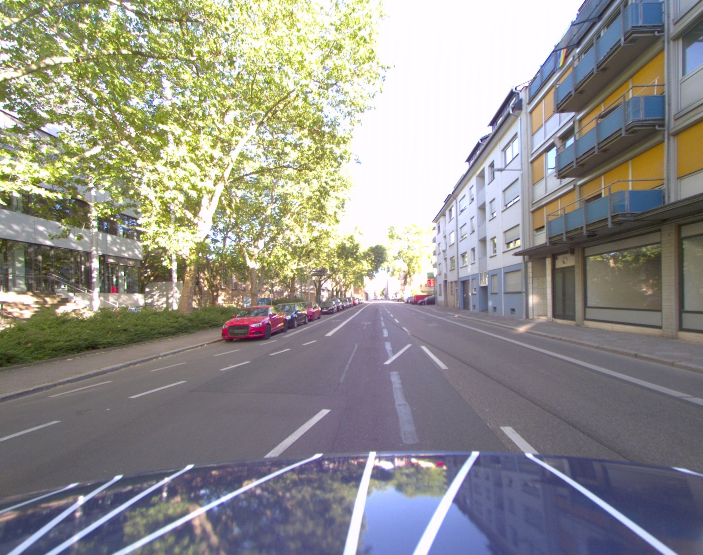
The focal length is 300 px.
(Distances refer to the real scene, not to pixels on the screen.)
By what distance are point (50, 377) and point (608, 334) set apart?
16.8 m

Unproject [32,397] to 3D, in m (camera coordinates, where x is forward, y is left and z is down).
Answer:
(6.18, 6.11, 2.34)

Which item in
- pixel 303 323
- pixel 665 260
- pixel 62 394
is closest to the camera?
pixel 62 394

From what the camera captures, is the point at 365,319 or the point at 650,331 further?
the point at 365,319

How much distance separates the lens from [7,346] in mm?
8016

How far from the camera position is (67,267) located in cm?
2892

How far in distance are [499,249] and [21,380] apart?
22.9 meters

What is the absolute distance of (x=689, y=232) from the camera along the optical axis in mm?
7920

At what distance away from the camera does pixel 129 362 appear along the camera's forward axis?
9.07m

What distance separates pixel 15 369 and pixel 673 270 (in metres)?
17.7

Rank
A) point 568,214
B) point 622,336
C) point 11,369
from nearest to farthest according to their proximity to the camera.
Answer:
1. point 11,369
2. point 622,336
3. point 568,214

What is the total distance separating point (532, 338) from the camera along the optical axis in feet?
37.5

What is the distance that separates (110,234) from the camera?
26744 mm

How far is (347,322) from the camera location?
825 inches

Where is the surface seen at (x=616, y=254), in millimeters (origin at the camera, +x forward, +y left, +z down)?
(10475, -9724, -808)

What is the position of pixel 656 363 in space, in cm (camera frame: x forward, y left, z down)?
(642, -713, 200)

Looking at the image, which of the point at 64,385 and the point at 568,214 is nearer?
the point at 64,385

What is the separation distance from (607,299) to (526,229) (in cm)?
622

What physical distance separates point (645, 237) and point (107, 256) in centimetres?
3354

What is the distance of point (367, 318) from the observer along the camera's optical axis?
23499mm

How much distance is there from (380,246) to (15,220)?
120 ft

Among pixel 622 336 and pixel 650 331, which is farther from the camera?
pixel 622 336

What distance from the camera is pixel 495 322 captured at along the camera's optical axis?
16823mm
